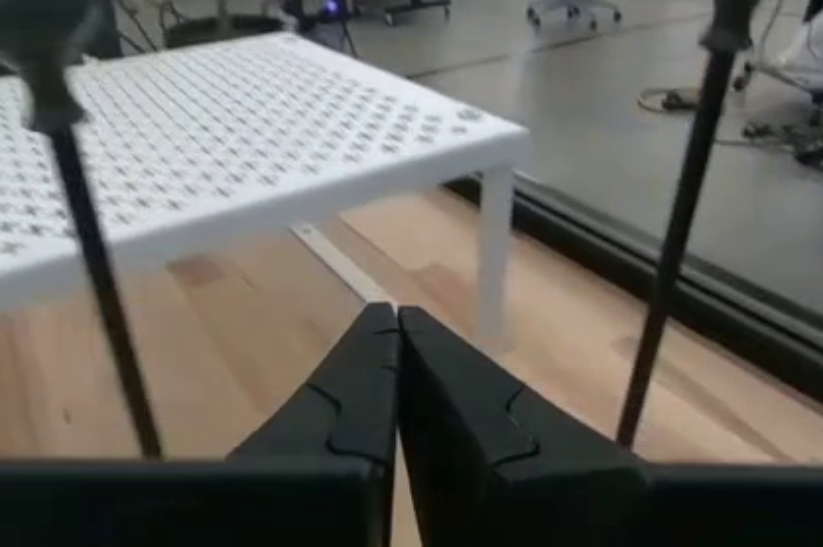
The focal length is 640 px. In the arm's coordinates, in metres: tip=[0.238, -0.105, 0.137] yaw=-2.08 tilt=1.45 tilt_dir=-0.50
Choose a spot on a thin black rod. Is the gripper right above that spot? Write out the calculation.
Thin black rod: at (721, 58)
Spot straight below the gripper: below the picture
Gap right in the picture: about 0.077 m
Gap up in the picture: about 0.057 m
Picture right, in the arm's axes = (cos(yaw), sin(yaw)) = (cos(-2.08), sin(-2.08)) = (-0.487, -0.873)
Picture up, in the arm's axes = (-sin(yaw), cos(yaw)) = (0.873, -0.487)
Move = gap right * picture right + gap up * picture up = 0.077 * (-0.487, -0.873) + 0.057 * (0.873, -0.487) = (0.012, -0.095) m
Goal = tip + move = (0.238, -0.105) + (0.012, -0.095) = (0.250, -0.200) m
Distance to move = sqrt(0.012^2 + (-0.095)^2) = 0.096 m
Lined up (within 0.02 m)? 0.096 >= 0.02, so no
